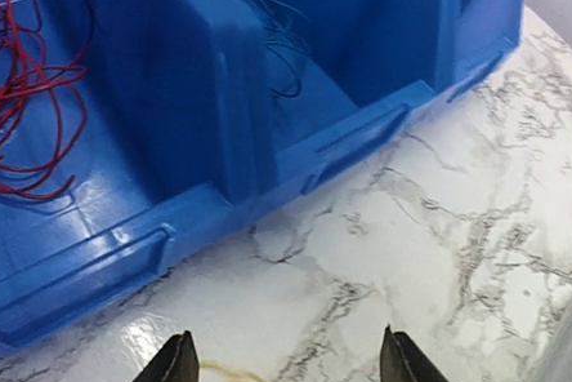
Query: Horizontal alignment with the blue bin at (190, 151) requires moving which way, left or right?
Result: The blue bin at (190, 151)? left.
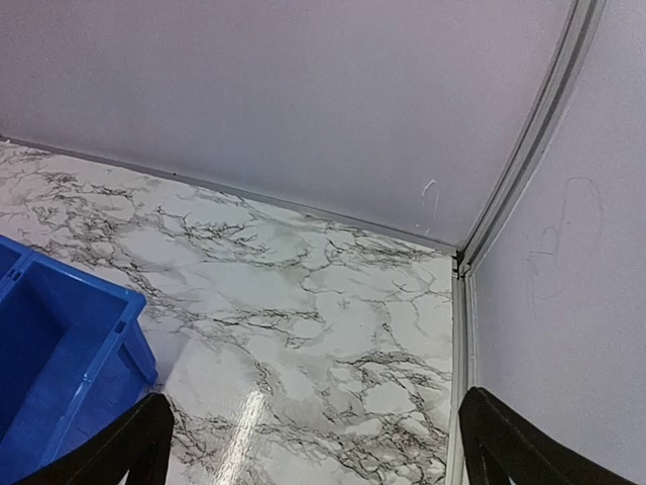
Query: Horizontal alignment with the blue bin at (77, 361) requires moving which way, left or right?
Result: The blue bin at (77, 361)? left.
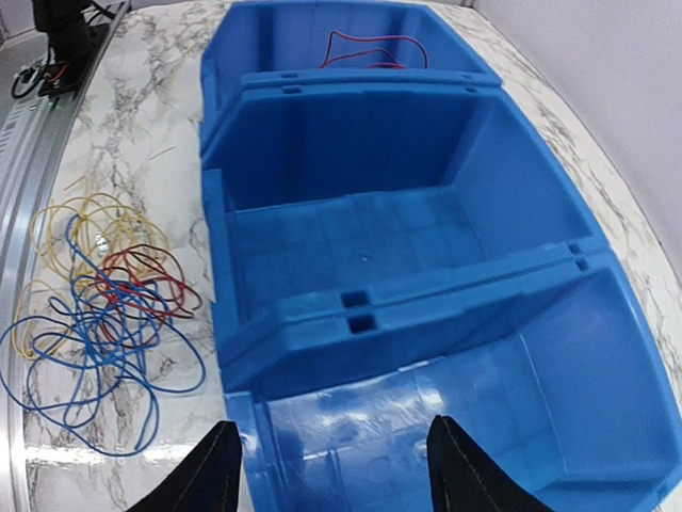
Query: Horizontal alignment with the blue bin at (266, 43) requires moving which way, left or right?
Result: The blue bin at (266, 43)? left.
